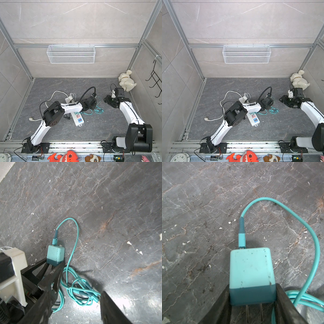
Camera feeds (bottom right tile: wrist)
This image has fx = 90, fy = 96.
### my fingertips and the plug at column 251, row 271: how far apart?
27 millimetres.

